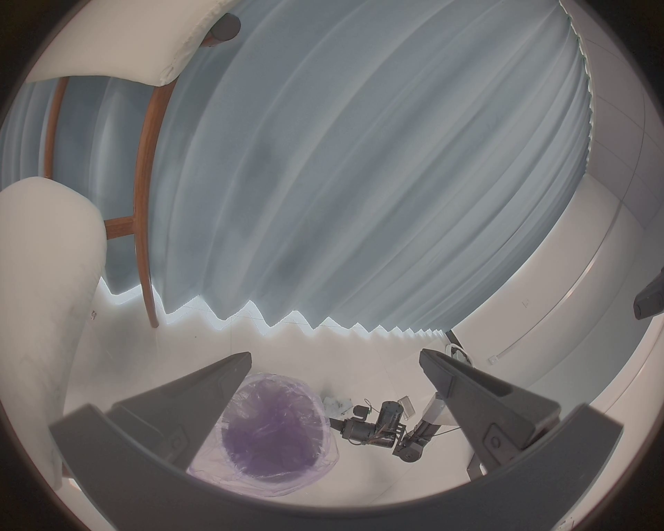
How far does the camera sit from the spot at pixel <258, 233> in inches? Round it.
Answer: 15
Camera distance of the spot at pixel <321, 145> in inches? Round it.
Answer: 13
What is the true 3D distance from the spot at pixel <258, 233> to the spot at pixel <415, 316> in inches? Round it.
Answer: 44
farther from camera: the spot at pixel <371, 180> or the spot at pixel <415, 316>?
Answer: spot at pixel <415, 316>
